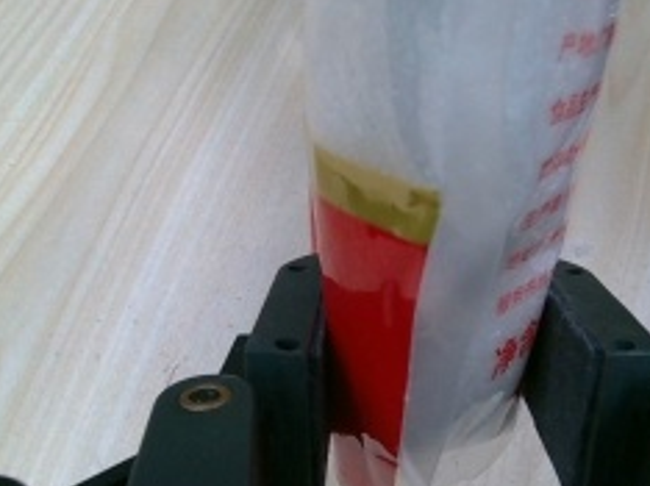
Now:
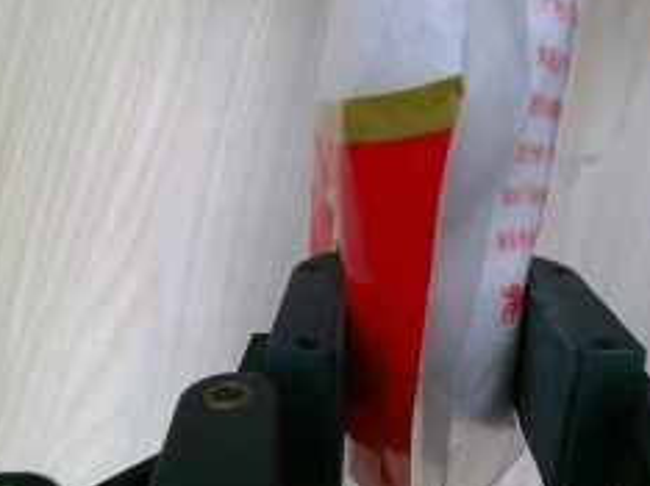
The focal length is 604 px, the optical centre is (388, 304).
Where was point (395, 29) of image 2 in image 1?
moved
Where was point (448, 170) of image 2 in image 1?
moved
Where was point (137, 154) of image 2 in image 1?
[20, 196]
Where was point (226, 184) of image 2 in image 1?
[121, 241]
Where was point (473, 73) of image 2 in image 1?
moved
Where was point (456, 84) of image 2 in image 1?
moved
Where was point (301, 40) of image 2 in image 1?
[245, 94]
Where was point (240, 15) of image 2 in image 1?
[181, 64]
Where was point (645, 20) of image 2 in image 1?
[643, 109]
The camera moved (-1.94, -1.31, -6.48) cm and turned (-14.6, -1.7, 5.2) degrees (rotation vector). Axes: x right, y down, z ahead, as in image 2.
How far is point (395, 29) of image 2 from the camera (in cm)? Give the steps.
In image 1: it moved, so can't triangulate
Depth: about 7.0 cm
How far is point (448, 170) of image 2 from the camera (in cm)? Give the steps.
In image 1: it moved, so can't triangulate
Depth: about 7.5 cm
